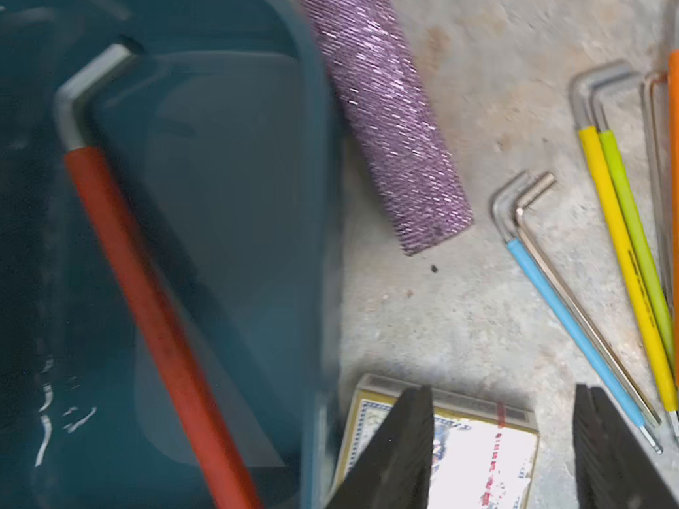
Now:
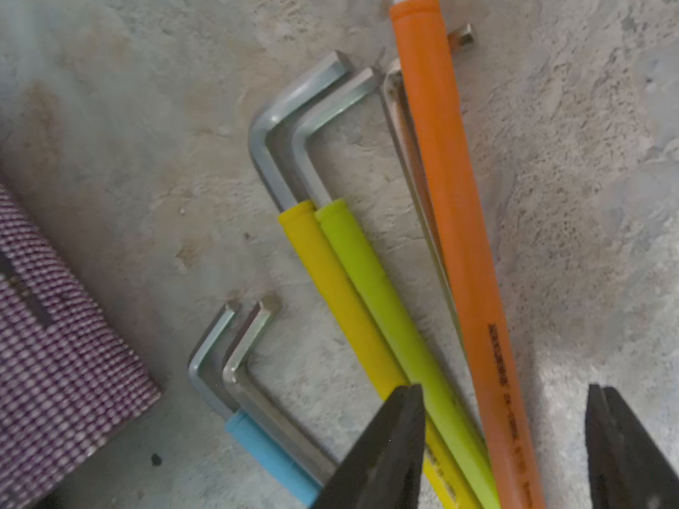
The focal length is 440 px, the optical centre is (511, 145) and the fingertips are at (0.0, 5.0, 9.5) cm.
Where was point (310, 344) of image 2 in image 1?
[565, 206]
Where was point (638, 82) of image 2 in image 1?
out of view
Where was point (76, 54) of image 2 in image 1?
[470, 20]
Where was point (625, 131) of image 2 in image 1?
out of view
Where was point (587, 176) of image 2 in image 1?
out of view
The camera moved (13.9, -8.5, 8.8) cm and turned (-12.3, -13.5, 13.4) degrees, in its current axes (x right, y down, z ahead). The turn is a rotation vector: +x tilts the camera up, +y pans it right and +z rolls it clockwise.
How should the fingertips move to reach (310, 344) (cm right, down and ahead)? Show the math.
Match in image 1: (565, 206)
Lens distortion: small
Corrected for the turn = (565, 206) rotated by (12.3, 13.5, -13.4) degrees = (677, 85)
Parallax in x = 677 − 310 = 367 px
Pixels from centre = 677 − 511 = 166 px
Depth = (focal length × move right − pixels from centre × move ahead) ÷ parallax = (440 × 13.9 − 166 × 8.8) ÷ 367 = (6116 − 1460.8) ÷ 367 = 4655.2 ÷ 367 = 12.7 cm
Right of the camera ≈ -5.8 cm
Down from the camera ≈ 5.4 cm
Offset = (right, down, depth) − fingertips = (-5.8, 5.4, 12.7) − (0.0, 5.0, 9.5) = (-5.8, 0.4, 3.2) cm
Is that point where the fingertips would close? no
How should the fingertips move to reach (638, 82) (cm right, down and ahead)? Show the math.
Match in image 1: out of view, so can't triangulate
Depth by eye ≈ 10.2 cm
Right of the camera = (x − centre x) × depth ÷ focal length = (638 − 511) × 10.2 ÷ 440 = 2.9 cm
Down from the camera = (y − centre y) × depth ÷ focal length = (82 − 145) × 10.2 ÷ 440 = -1.5 cm
Offset = (right, down, depth) − fingertips = (2.9, -1.5, 10.2) − (0.0, 5.0, 9.5) = (2.9, -6.5, 0.7) cm
Is that point where the fingertips would close? no
